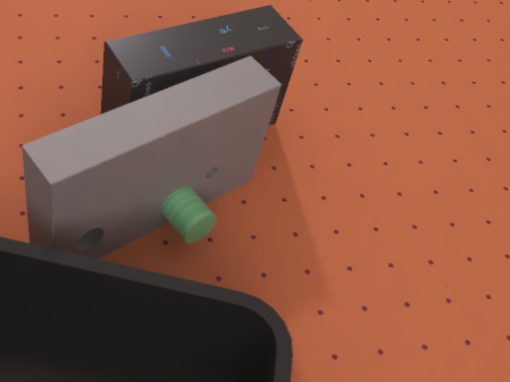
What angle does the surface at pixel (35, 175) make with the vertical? 1 deg
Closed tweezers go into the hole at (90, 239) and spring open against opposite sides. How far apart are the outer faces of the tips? 18 millimeters
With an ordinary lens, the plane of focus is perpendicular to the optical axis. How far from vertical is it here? 49 deg
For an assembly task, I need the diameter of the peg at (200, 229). 23 millimeters
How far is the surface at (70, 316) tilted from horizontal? 90 deg
